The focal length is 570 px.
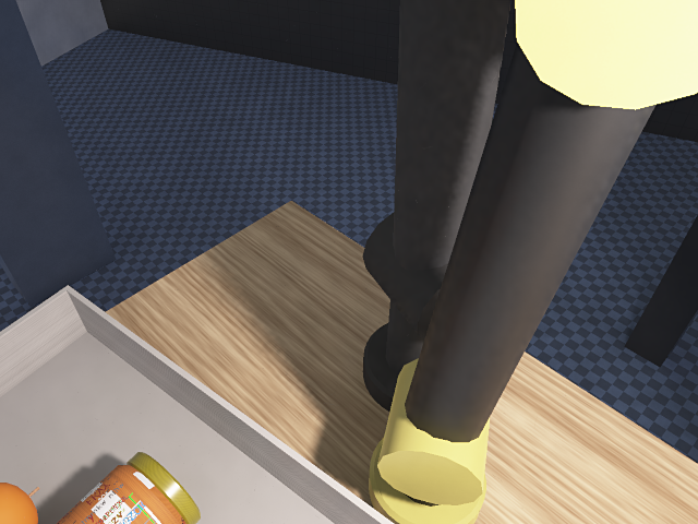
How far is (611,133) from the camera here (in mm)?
232

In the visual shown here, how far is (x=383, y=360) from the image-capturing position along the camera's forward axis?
59.8 cm

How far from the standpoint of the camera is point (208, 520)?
50.8 cm

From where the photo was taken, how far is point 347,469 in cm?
54.8

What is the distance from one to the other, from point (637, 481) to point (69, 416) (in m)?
0.562

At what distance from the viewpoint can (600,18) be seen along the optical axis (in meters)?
0.190

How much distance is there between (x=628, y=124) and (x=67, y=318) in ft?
1.956

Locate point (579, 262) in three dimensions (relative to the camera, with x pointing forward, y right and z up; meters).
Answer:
(1.756, 0.688, -0.002)

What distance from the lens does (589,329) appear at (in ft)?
5.158

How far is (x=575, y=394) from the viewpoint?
61.3 cm

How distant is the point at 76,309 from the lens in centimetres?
63.1

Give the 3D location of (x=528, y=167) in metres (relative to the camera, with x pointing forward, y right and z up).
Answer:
(0.250, 0.077, 0.040)

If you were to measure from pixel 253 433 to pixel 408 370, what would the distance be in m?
0.151

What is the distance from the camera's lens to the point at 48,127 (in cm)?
138.6

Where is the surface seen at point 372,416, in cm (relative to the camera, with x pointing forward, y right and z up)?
(59.0, 2.4, -15.9)

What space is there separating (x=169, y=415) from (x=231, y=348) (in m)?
0.103

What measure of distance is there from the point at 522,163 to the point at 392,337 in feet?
1.086

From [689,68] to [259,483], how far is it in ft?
1.567
